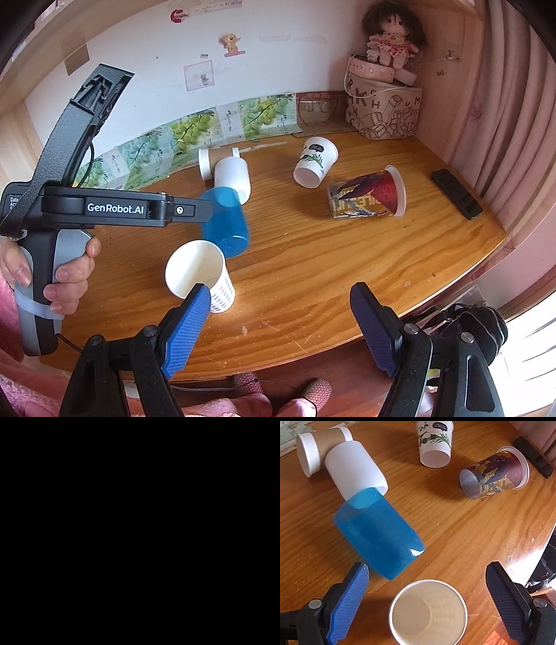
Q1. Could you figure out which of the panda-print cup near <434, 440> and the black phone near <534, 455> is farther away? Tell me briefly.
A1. Looks like the black phone.

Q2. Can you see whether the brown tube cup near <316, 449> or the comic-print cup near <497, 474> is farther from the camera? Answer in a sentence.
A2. The comic-print cup is further away.

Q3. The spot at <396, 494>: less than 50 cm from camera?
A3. yes

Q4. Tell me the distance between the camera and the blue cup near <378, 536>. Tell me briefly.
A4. Maybe 20.9 cm.

